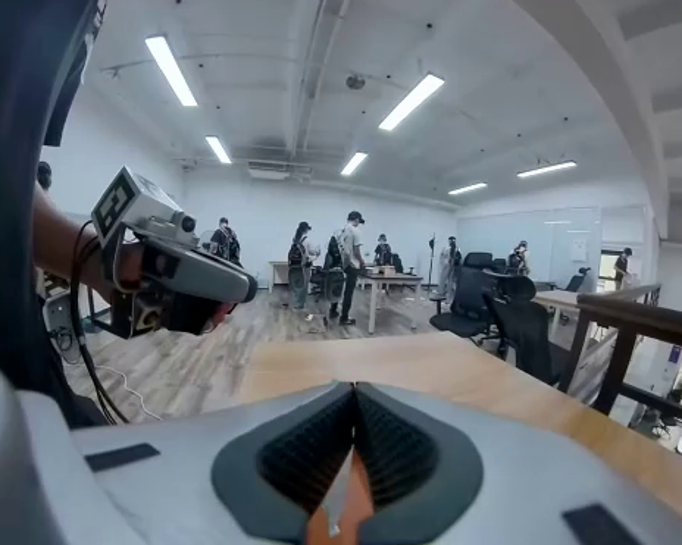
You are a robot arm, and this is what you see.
<question>Camera distance of point (x=256, y=194)? Report lengths in feet.</question>
<answer>16.8</answer>
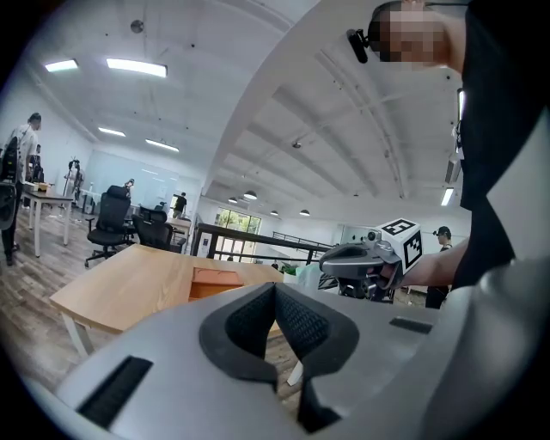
<question>Camera distance of point (x=161, y=246)? Report lengths in feet.</question>
<answer>4.2</answer>
